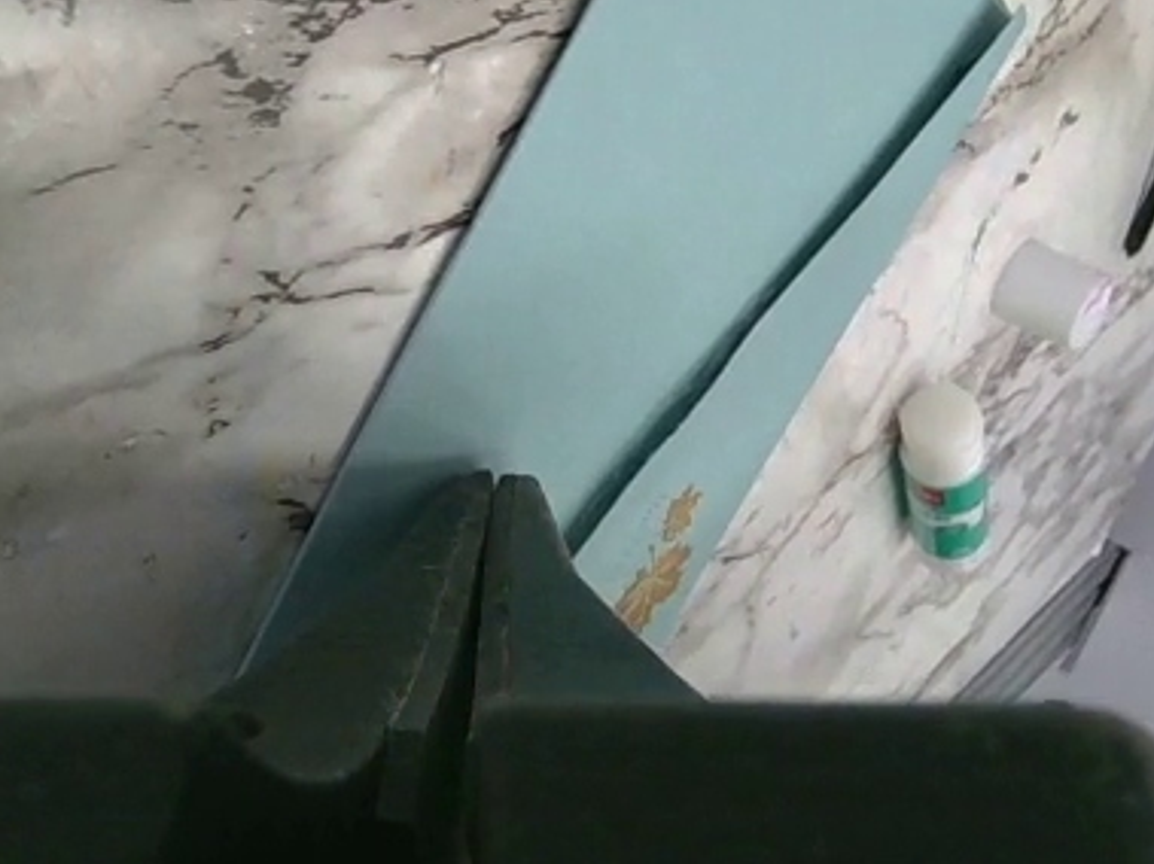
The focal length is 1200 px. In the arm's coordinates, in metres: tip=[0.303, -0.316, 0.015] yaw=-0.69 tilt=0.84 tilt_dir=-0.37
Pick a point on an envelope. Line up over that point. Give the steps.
Envelope: pixel (787, 47)
Where the gripper would land: (463, 483)
Offset right in the image ≈ 0.057 m
Offset up in the image ≈ 0.042 m
Image right, in the arm's axes = (cos(yaw), sin(yaw)) = (cos(-0.69), sin(-0.69)) = (0.771, -0.637)
Image up, in the arm's axes = (-sin(yaw), cos(yaw)) = (0.637, 0.771)
Move = offset right * image right + offset up * image up = 0.057 * (0.771, -0.637) + 0.042 * (0.637, 0.771) = (0.071, -0.004) m
New position = tip + move = (0.303, -0.316) + (0.071, -0.004) = (0.374, -0.320) m
Distance to move = sqrt(0.071^2 + (-0.004)^2) = 0.071 m
Lined up before the move (within 0.02 m)? 0.071 >= 0.02, so no
